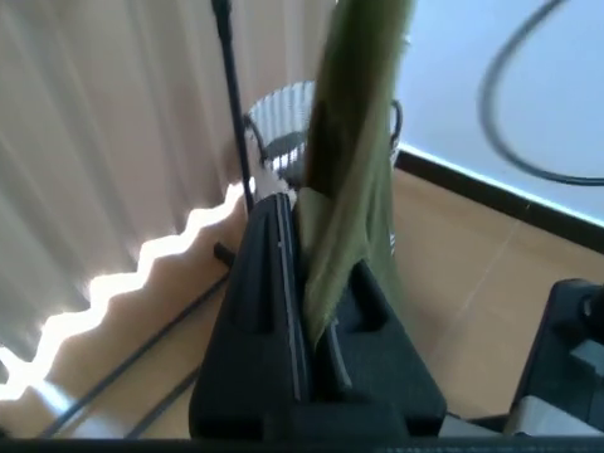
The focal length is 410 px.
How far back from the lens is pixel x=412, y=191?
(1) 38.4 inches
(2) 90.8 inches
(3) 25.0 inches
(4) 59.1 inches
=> 4
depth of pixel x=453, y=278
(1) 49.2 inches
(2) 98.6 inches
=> 1
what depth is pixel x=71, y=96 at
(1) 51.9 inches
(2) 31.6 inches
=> 2
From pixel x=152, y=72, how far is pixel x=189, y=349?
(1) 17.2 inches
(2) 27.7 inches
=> 2
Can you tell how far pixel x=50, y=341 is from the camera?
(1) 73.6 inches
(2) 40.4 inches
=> 2
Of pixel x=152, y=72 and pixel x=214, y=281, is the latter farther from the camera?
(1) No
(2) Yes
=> 2
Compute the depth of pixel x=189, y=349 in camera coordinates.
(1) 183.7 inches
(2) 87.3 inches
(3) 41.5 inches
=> 3
